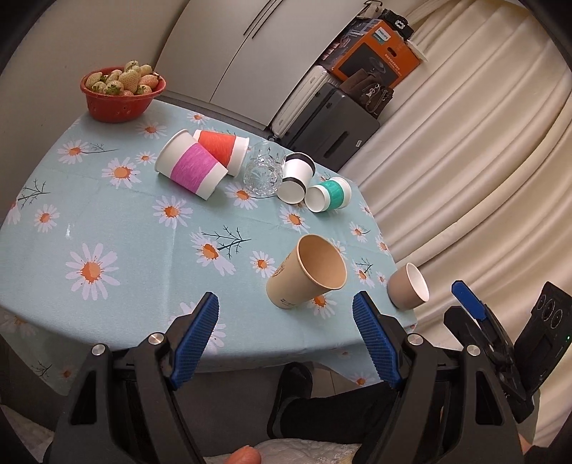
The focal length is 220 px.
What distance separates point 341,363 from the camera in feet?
1.536

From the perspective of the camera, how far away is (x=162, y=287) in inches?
8.10

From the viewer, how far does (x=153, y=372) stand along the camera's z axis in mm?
52

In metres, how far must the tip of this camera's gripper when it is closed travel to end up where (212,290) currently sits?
0.141

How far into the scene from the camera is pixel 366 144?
1275mm

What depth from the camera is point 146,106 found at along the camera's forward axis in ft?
0.984

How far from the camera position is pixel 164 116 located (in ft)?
1.193

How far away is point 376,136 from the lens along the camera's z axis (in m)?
1.221

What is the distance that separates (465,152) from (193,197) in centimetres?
113.9

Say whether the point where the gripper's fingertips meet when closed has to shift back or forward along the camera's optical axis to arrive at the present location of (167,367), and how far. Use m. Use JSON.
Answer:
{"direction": "back", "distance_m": 0.072}

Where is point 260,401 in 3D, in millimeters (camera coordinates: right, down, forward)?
(-80, 491, 532)

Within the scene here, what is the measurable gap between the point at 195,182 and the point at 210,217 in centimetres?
5.5

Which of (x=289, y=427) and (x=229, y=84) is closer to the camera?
(x=289, y=427)

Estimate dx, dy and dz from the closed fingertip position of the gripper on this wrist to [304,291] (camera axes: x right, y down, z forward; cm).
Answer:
(1.9, 2.2, 10.4)

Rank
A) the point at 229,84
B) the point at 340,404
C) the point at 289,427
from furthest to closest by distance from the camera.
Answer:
the point at 229,84, the point at 289,427, the point at 340,404

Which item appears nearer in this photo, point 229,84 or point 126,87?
point 126,87

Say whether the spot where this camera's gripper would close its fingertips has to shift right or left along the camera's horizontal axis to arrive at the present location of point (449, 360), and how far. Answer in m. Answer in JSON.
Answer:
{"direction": "right", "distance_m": 0.064}

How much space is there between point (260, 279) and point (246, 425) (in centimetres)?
51.6

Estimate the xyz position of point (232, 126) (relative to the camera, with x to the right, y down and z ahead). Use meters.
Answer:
(-0.137, -0.281, 0.490)

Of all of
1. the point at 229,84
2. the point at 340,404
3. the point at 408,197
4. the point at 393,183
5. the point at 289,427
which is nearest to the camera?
the point at 340,404

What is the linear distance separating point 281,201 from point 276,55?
137.0cm

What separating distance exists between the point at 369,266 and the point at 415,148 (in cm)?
93.6

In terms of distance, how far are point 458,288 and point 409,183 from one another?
3.338 ft

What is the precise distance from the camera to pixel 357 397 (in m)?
0.341

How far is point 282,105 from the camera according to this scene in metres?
1.481

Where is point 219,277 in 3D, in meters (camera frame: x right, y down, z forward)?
(-0.082, 0.047, 0.254)
